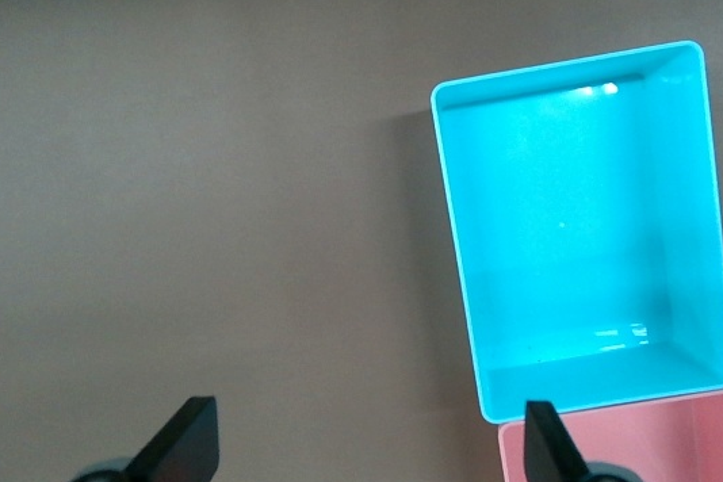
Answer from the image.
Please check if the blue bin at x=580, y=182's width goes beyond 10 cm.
yes
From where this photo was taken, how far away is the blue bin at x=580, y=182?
56.0 cm
